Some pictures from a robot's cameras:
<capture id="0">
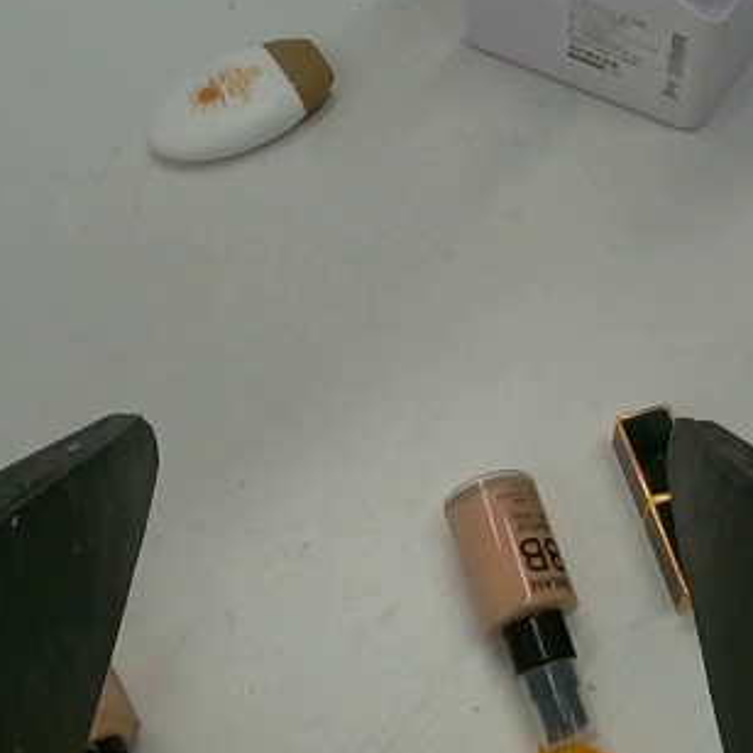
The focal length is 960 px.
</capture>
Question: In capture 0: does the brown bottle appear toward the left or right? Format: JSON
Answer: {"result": "right"}

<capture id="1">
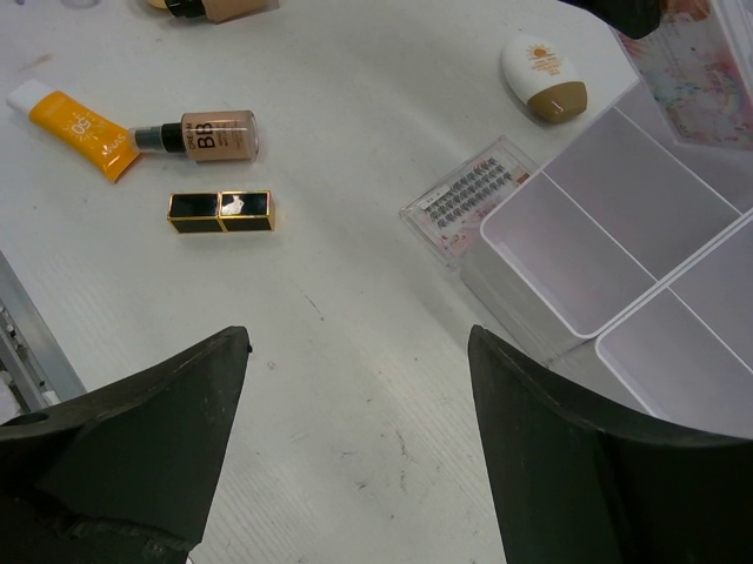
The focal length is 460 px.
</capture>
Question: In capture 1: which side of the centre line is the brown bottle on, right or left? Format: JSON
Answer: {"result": "left"}

